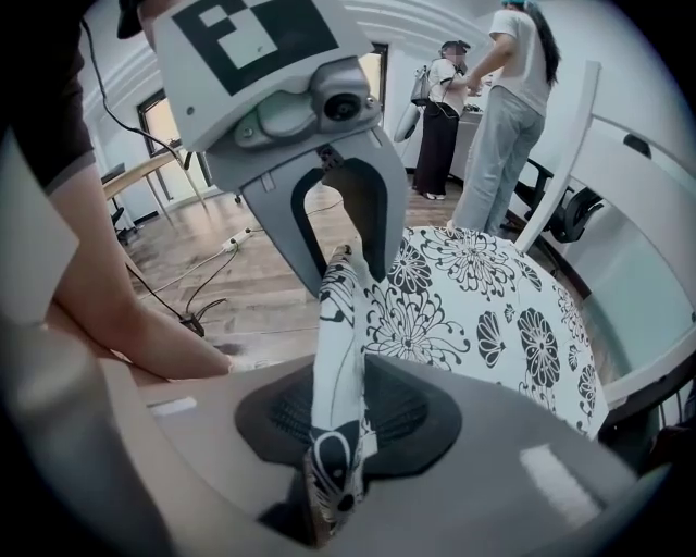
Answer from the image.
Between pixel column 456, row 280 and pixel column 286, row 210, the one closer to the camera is pixel column 286, row 210.
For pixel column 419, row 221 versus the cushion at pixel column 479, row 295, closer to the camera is the cushion at pixel column 479, row 295.
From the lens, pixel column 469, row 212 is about 85 centimetres away.
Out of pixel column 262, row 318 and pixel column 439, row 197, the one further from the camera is pixel column 439, row 197.
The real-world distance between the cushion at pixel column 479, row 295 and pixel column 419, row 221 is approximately 112 centimetres.
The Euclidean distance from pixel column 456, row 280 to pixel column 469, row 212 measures 98 centimetres.
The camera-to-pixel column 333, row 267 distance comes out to 12 centimetres.
